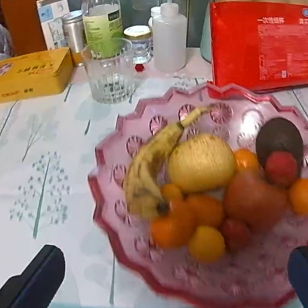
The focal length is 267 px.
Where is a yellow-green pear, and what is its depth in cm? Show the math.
Position in the image: (201, 162)
Opposite edges: (166, 172), (233, 155)
Apparent size = sqrt((233 - 166)^2 + (172 - 155)^2) = 69 px
Real size: about 7.2 cm
Distance from the camera = focal length * real size / apparent size = 267 * 7.2 / 69 = 27.9 cm
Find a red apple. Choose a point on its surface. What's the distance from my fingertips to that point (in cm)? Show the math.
Where the fingertips would meet: at (172, 242), depth: about 13.1 cm
Red apple: at (255, 200), depth: about 24.9 cm
Forward = object depth - fingertip depth = 24.9 - 13.1 = 11.8 cm
Right of the fingertips: about 8.0 cm
Down from the fingertips: about -0.8 cm
Distance = sqrt(forward^2 + right^2 + down^2) = sqrt(11.8^2 + 8.0^2 + (-0.8)^2) = 14.3 cm
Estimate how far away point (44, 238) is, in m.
0.275
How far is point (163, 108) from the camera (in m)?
0.325
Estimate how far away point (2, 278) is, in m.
0.242
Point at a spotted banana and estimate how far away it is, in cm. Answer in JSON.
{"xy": [151, 167], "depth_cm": 25.9}
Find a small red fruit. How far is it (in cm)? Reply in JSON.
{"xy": [281, 168], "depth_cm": 24.8}
